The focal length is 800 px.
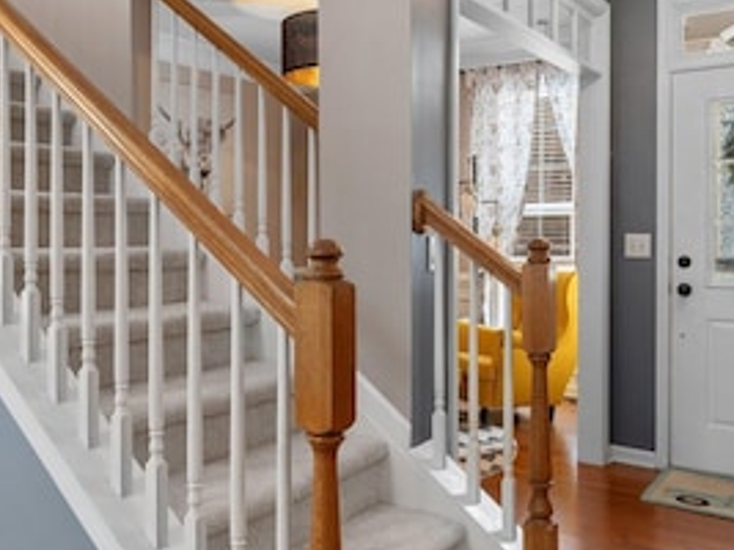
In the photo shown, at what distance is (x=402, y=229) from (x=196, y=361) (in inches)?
41.6

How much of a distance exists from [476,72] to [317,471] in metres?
5.67

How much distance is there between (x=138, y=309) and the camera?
2.57m

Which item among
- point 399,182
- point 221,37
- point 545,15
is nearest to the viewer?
point 399,182

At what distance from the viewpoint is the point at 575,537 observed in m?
3.35

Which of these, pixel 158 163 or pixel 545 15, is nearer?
pixel 158 163

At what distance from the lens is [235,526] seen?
1.52m

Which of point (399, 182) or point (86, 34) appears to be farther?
point (86, 34)

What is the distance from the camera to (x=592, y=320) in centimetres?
433

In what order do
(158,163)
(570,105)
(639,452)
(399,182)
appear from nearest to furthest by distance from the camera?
(158,163)
(399,182)
(639,452)
(570,105)

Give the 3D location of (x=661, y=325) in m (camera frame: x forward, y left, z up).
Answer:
(4.25, -1.46, -0.25)

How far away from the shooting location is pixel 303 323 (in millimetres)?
1385

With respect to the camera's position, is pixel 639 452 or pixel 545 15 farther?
pixel 639 452

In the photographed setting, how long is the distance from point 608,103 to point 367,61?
220 cm

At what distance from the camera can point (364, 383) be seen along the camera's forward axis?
257 cm

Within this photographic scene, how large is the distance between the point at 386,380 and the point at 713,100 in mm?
2535

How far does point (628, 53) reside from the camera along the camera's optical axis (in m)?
4.25

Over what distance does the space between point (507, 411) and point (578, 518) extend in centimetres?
134

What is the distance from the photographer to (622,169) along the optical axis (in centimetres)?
431

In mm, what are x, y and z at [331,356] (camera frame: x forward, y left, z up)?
(1361, 67, -135)

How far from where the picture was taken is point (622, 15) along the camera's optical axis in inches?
167

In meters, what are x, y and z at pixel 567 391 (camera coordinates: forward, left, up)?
(5.98, -1.41, -0.83)

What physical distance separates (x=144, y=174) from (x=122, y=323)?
0.31m
